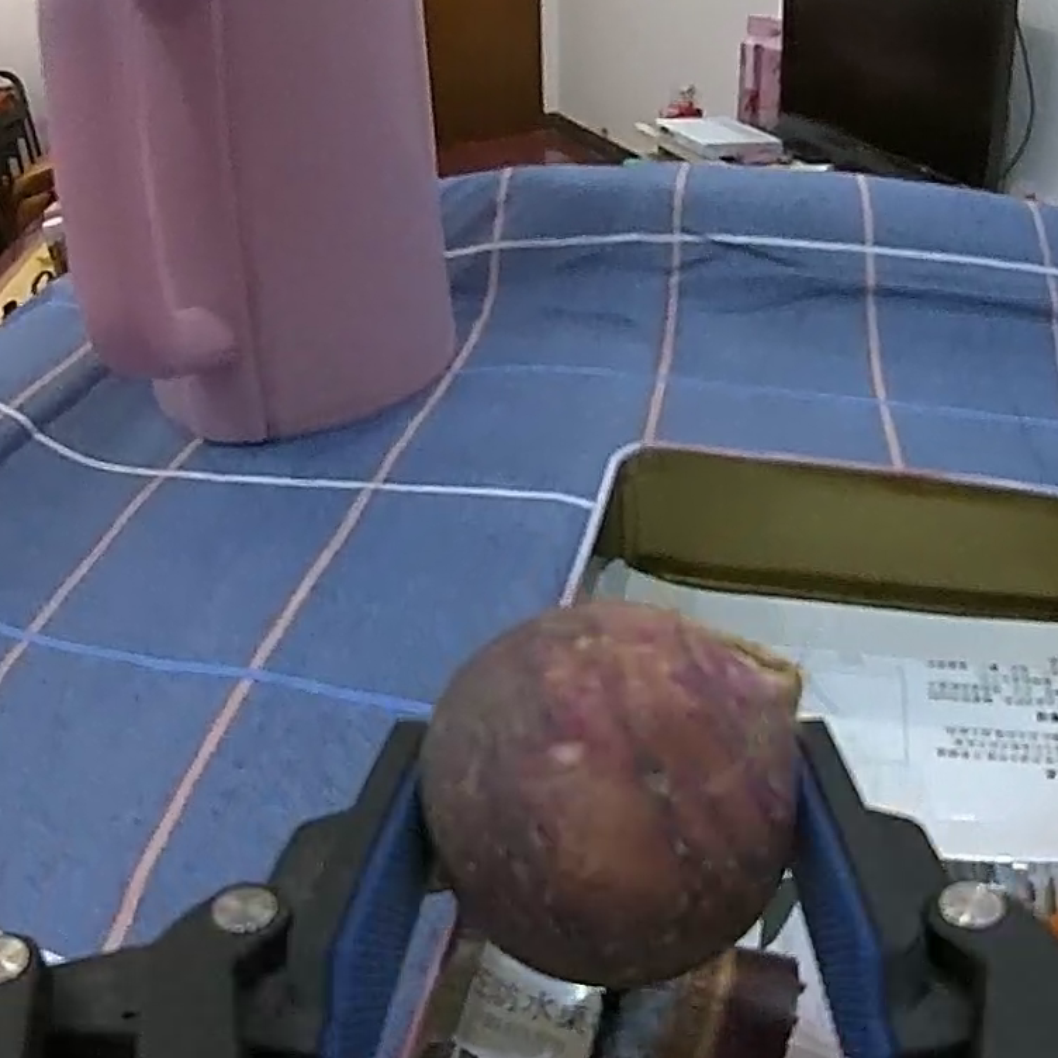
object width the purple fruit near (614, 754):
0.044 m.
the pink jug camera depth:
0.227 m.
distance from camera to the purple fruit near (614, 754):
0.088 m.
